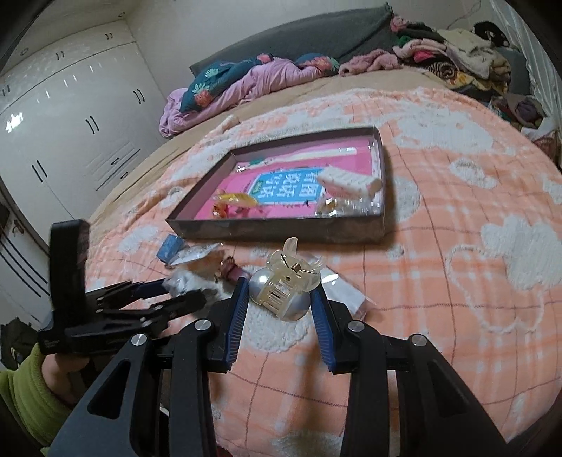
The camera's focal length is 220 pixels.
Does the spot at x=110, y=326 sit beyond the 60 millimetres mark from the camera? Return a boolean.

True

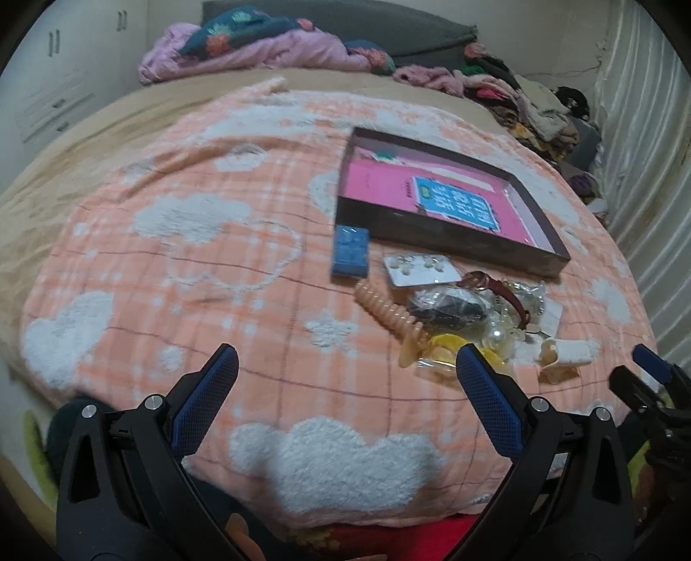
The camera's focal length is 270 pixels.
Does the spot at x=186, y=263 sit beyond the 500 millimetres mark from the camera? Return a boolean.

False

